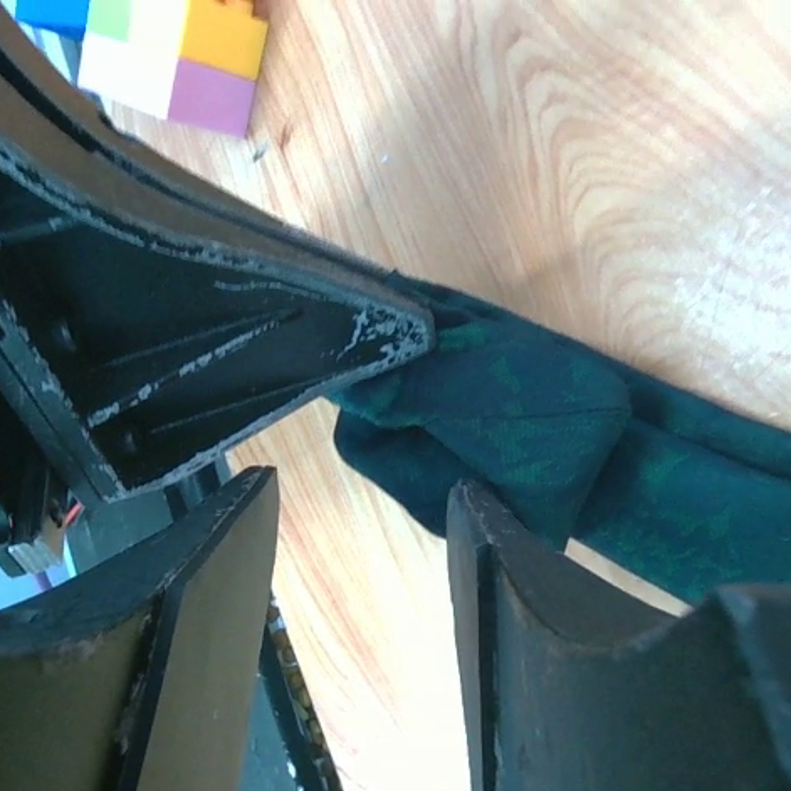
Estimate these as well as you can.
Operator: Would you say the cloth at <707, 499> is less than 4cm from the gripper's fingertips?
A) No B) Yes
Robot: A
